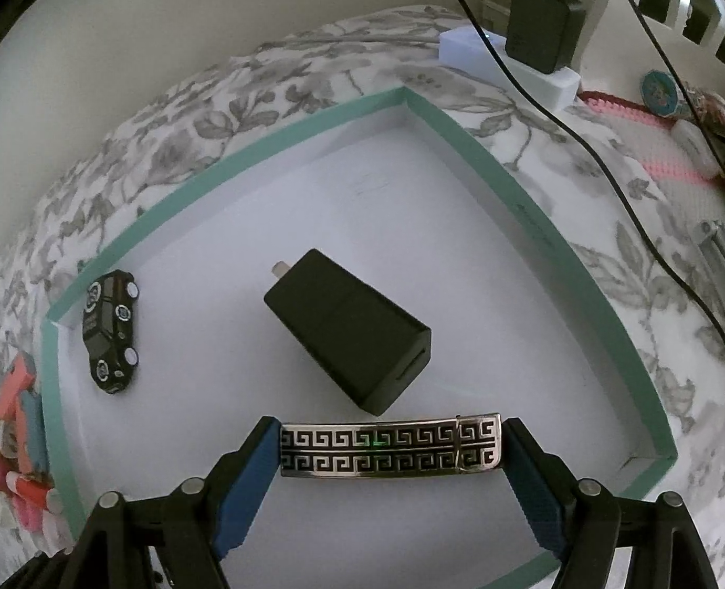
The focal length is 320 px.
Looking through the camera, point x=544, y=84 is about 170mm away.
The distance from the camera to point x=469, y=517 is 98mm.
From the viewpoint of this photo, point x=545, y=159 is 165mm away.
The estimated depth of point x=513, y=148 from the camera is 171mm.
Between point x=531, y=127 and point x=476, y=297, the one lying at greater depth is point x=531, y=127.
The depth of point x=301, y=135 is 170mm.
